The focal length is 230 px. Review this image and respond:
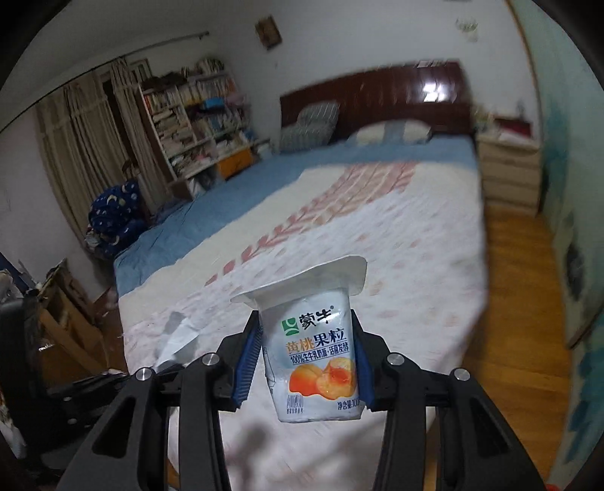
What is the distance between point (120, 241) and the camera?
4.401 ft

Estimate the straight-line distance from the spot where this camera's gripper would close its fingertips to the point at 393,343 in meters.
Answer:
0.211

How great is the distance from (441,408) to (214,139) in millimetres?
2590

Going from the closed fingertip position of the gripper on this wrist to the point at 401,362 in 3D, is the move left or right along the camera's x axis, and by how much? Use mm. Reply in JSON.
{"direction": "right", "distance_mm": 35}

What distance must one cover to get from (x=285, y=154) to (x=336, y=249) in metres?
1.556

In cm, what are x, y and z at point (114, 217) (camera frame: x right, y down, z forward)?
(-134.4, -29.4, 125.0)

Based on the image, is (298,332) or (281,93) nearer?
(298,332)

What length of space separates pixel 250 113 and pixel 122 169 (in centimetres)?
156.5

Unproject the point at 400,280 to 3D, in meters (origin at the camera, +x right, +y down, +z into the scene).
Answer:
(0.171, 0.037, 0.378)

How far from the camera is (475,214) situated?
509mm

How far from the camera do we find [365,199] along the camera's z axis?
2.411ft

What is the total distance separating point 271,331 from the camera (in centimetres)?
10.0

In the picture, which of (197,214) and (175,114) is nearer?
(197,214)

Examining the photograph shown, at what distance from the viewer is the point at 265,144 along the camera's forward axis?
2.360 m

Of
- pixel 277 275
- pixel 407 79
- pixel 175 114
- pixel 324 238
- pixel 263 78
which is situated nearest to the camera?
pixel 277 275

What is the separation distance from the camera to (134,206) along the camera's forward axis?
1.374 meters

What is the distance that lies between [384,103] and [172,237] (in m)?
1.711

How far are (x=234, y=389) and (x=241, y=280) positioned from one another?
502 millimetres

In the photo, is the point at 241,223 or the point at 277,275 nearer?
the point at 277,275

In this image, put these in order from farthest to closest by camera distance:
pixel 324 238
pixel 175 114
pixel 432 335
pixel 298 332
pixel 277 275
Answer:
1. pixel 175 114
2. pixel 324 238
3. pixel 277 275
4. pixel 432 335
5. pixel 298 332

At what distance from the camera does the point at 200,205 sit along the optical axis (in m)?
1.355

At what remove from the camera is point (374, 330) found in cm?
31.1

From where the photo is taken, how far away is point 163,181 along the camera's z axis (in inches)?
74.80

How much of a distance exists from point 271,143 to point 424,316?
2.576 m

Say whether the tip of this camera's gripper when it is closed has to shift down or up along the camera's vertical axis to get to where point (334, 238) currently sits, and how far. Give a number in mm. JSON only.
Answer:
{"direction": "up", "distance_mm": 89}

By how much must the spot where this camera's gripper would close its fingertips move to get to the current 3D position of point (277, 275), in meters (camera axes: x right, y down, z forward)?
(-0.057, 0.003, 0.404)

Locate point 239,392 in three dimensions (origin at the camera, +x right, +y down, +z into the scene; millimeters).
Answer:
(-23, 49, 73)
